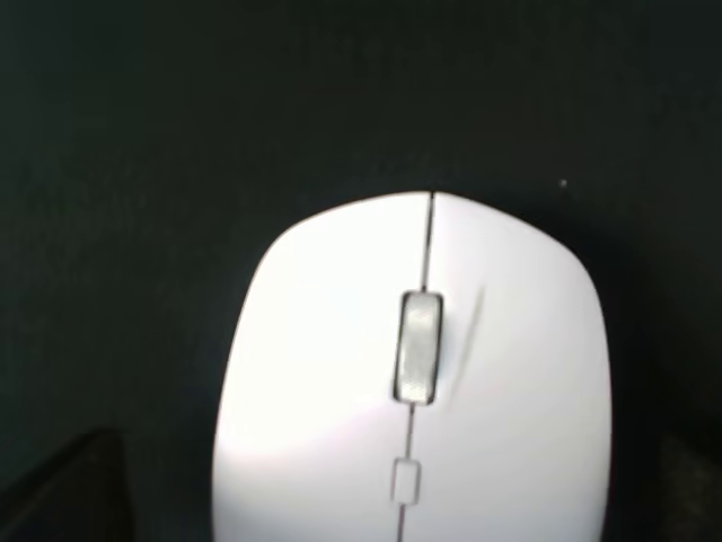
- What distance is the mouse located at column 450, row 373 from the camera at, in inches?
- 4.4in, roughly.
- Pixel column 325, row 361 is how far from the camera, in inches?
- Roughly 4.5in.
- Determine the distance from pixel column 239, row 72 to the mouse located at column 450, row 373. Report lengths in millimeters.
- The distance is about 69mm.
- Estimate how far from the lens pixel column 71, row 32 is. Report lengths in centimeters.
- That's 13.1cm.
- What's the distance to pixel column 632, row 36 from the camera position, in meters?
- 0.124m from the camera.
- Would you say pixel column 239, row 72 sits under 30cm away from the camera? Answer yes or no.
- Yes.
